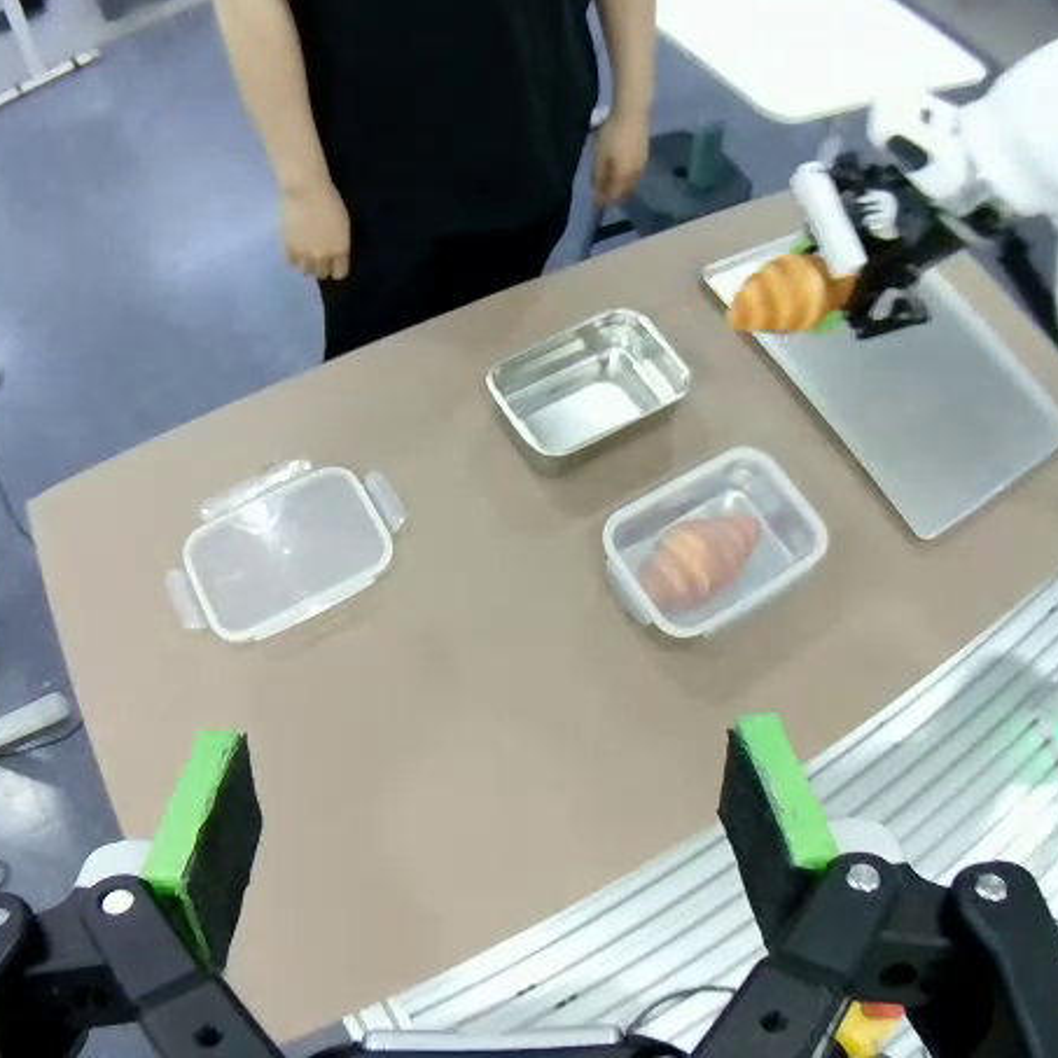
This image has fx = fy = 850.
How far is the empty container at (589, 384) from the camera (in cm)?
87.9
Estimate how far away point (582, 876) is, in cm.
65.1
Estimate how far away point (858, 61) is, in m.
1.233
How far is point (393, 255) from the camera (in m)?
0.979
